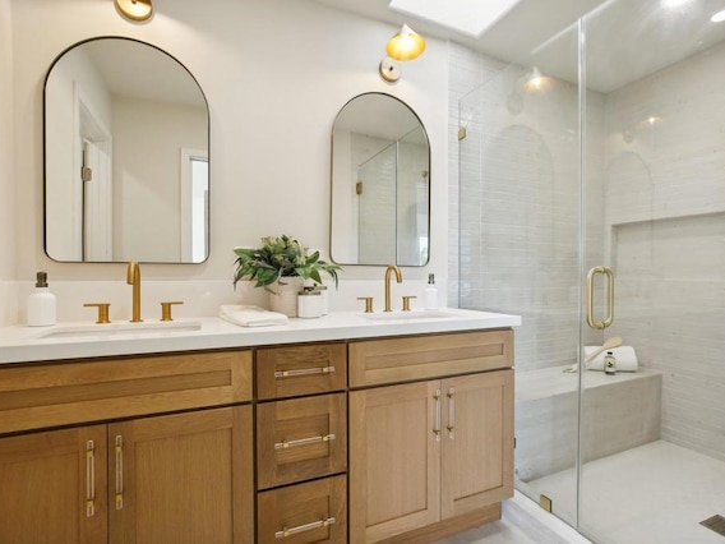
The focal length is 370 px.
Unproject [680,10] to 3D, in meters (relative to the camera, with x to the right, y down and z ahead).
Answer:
(1.41, -1.15, 1.59)

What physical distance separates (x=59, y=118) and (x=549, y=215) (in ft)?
7.44

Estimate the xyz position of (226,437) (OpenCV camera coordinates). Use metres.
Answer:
(-0.42, 0.51, 1.17)

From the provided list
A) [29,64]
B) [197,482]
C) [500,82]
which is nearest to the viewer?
[197,482]

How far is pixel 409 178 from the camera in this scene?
209 centimetres

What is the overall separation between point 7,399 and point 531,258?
2178mm

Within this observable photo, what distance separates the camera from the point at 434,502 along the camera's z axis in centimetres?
146

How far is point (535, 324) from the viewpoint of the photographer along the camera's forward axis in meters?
2.02

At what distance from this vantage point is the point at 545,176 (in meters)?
2.02

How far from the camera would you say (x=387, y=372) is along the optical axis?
4.56 feet

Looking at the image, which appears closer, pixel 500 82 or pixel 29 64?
pixel 29 64

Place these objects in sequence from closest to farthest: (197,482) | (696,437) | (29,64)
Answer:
(197,482), (29,64), (696,437)

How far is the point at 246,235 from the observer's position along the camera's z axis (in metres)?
1.75

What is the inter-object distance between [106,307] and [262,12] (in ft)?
4.86

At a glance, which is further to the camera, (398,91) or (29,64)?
(398,91)

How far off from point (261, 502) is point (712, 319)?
7.00ft

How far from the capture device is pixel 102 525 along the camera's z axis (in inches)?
41.5

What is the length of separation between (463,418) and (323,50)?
6.14 feet

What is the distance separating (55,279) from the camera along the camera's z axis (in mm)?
1479

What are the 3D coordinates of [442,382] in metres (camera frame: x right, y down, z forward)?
(0.32, 0.44, 1.48)

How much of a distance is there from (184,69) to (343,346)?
138cm

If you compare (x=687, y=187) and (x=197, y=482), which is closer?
(x=197, y=482)

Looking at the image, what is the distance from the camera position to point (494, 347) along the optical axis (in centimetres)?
159
